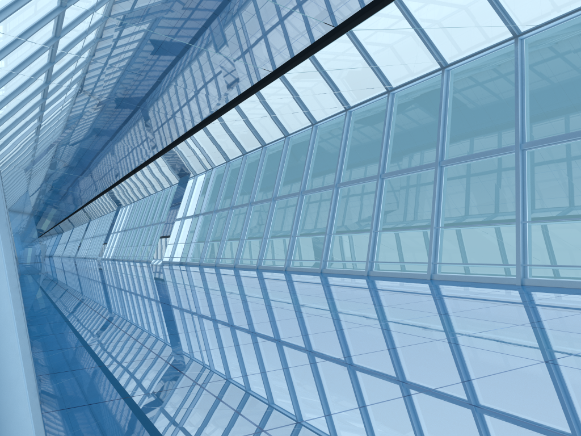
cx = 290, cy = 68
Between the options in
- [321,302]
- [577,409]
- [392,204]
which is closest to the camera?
[577,409]

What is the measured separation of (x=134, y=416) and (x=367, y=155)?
147 feet

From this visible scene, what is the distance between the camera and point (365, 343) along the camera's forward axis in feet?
12.9

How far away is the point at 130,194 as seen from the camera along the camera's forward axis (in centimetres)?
2989

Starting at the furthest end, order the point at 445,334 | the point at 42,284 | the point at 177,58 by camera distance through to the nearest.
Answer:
the point at 42,284
the point at 177,58
the point at 445,334

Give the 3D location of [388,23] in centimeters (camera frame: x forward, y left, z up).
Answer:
(682, -140, 63)

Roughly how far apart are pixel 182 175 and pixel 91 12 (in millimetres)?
18934

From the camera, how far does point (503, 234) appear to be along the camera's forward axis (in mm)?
50207

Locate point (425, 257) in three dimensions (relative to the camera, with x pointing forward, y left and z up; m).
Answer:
(45.17, -12.73, -17.78)

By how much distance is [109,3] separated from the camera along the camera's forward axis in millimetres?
6828

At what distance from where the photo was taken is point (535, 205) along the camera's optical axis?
52487mm

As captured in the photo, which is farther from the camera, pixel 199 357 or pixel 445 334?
pixel 445 334

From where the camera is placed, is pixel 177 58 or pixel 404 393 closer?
pixel 404 393

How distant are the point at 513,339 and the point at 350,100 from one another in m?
9.22

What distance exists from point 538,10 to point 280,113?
6.66 meters

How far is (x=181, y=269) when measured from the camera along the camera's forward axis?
1747cm

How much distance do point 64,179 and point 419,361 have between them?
2205 cm

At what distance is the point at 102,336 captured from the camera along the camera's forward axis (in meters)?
4.79

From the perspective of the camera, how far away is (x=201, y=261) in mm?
20811

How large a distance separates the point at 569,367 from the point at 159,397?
8.22 ft

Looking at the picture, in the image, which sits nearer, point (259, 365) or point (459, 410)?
point (459, 410)

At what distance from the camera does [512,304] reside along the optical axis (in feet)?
18.4

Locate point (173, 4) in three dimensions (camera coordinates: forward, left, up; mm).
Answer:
(6610, 1604, 880)
